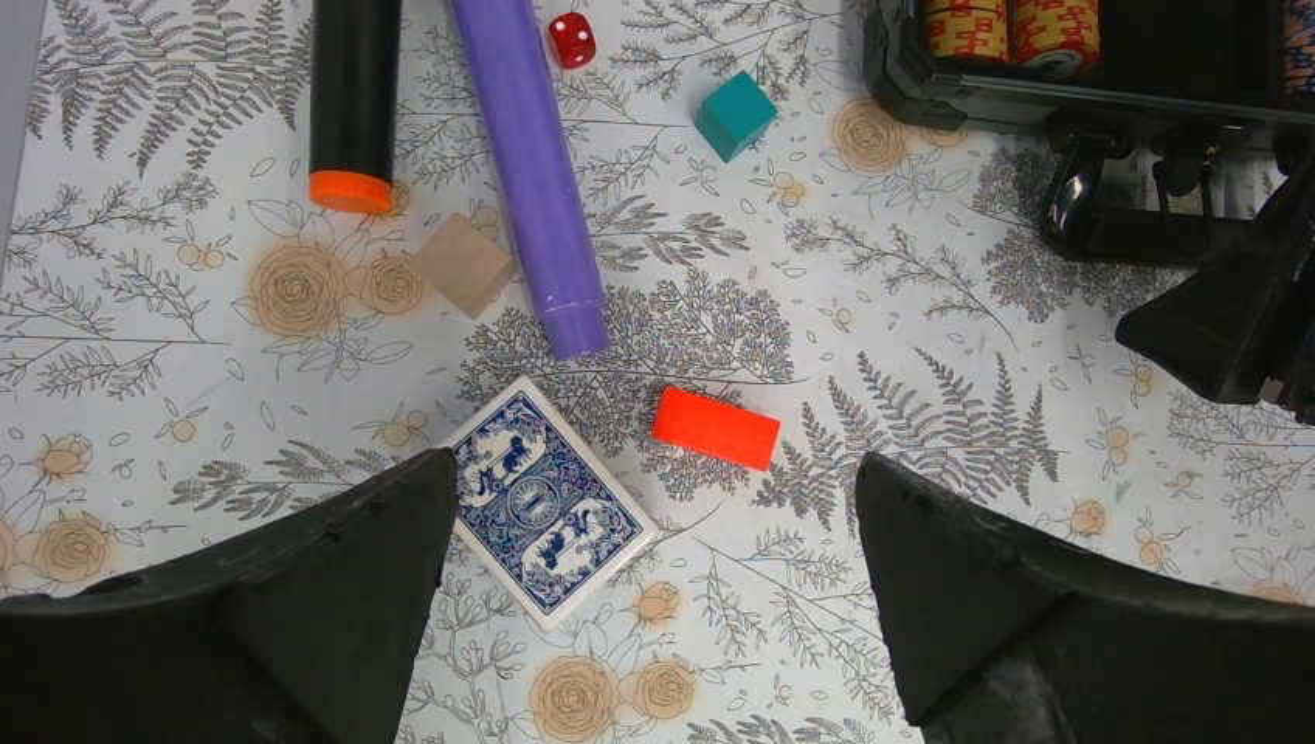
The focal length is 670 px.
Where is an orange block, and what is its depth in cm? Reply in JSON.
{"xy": [700, 425], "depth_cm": 29.5}
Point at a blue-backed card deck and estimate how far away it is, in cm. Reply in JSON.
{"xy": [554, 526], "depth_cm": 28.2}
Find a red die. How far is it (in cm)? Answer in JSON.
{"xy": [577, 50], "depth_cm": 30.1}
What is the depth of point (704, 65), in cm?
32.2
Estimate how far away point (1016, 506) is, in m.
0.328
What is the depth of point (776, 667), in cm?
30.9
